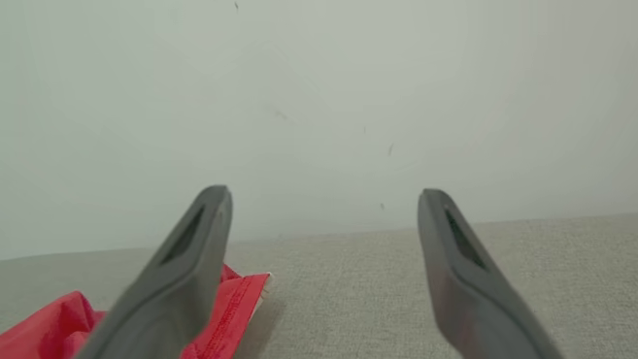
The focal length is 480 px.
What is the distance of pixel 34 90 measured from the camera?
30.98 inches

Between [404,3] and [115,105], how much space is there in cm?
48.1

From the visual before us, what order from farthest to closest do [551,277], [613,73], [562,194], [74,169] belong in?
[74,169] → [562,194] → [613,73] → [551,277]

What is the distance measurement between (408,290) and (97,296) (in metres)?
0.278

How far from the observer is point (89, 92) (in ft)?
2.511

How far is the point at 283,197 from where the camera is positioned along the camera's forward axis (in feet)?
2.539

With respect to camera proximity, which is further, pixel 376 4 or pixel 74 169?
pixel 74 169

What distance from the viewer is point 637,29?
55.9cm

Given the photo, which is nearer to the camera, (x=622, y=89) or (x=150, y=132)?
(x=622, y=89)

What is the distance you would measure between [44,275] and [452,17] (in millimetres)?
567

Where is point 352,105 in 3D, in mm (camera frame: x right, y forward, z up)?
(47, 682, 106)

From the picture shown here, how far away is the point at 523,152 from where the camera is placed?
0.659 metres

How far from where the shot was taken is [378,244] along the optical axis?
0.435 meters

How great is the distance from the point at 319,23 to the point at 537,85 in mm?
304

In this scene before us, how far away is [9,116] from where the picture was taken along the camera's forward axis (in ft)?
2.694

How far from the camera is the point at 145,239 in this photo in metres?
0.870

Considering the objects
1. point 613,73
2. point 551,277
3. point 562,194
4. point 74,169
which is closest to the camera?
point 551,277

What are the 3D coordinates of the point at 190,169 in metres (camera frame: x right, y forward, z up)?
(-0.210, 0.787, 0.016)

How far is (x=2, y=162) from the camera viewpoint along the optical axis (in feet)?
2.849

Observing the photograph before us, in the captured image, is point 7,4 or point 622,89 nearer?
point 622,89

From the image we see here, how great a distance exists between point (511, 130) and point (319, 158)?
0.278 m

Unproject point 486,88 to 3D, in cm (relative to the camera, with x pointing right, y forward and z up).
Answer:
(22.4, 63.1, 12.1)

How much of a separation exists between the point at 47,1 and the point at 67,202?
0.355m
